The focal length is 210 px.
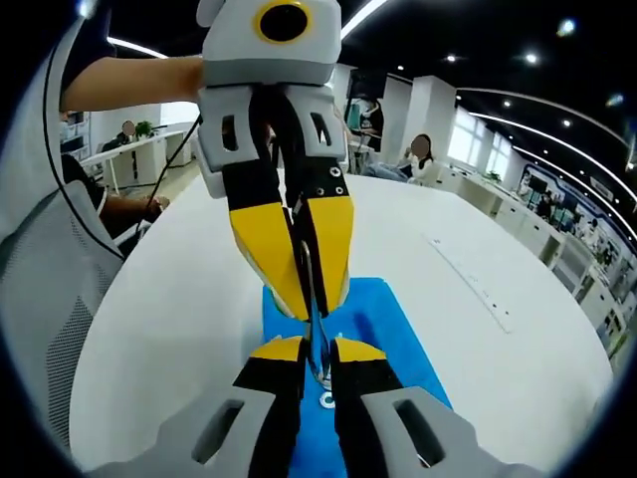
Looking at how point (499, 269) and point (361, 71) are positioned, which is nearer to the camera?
point (499, 269)

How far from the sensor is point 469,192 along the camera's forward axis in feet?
7.938

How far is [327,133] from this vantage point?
9.9 cm

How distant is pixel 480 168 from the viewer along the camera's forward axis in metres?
4.319

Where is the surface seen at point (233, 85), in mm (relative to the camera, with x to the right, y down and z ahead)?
(-50, -92, 89)

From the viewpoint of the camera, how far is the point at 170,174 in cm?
284.0

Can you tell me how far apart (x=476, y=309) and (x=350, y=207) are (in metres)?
0.311

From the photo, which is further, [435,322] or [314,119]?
[435,322]

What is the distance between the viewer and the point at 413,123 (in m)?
3.442

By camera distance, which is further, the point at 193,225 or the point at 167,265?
the point at 193,225

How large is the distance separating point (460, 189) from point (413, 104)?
2.249 meters

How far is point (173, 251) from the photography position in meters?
0.270

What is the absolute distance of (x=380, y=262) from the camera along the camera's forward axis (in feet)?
1.081

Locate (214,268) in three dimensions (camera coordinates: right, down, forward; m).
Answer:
(-0.143, 0.033, 0.259)

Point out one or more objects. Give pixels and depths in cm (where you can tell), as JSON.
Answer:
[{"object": "container", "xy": [398, 338], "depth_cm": 16.8}, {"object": "office chair", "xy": [50, 299]}]

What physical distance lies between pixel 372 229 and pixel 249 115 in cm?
36.8

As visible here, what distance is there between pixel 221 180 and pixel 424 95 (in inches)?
179.76

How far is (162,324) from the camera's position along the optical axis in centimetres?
16.8
